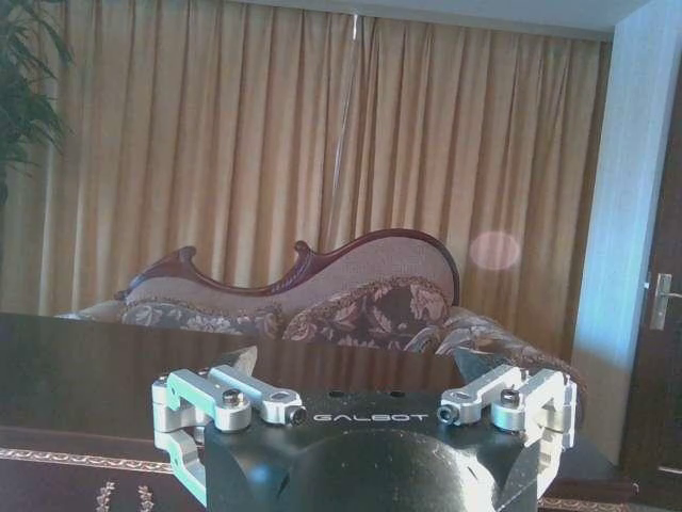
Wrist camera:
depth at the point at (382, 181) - 2.61 metres.
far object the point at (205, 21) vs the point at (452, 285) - The point at (205, 21).
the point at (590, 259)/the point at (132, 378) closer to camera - The point at (132, 378).
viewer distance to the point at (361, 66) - 2.54 metres.
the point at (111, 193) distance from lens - 2.56 metres.
